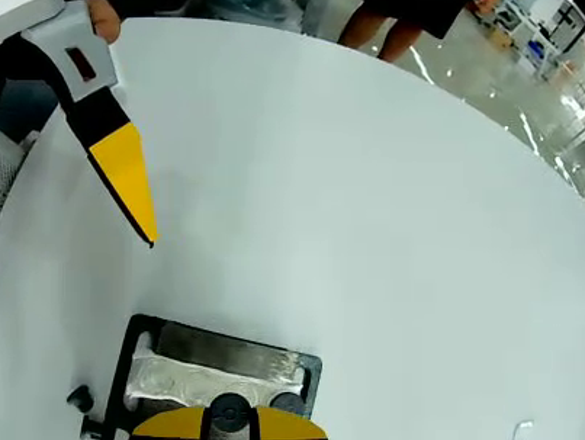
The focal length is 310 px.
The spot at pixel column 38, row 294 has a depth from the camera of 6.5 inches.
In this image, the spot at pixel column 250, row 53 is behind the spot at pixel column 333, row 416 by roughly 5.3 inches.
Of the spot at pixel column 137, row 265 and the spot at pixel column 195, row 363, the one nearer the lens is the spot at pixel column 195, row 363.
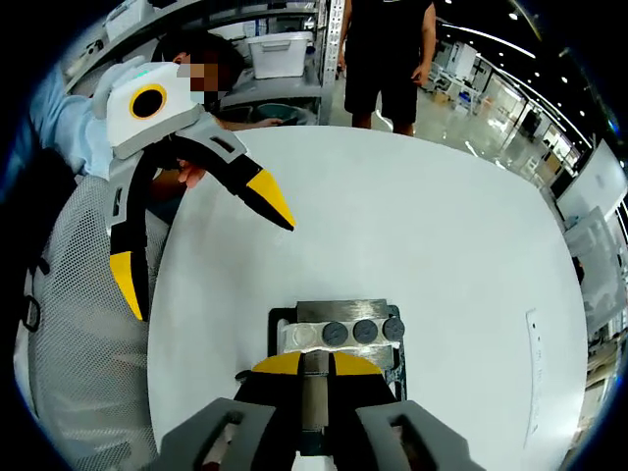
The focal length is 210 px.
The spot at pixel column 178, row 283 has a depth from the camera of 8.2 inches.
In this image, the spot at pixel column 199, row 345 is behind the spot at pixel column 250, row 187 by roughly 1.6 inches.
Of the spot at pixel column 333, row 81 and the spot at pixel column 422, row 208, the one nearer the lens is the spot at pixel column 422, row 208.
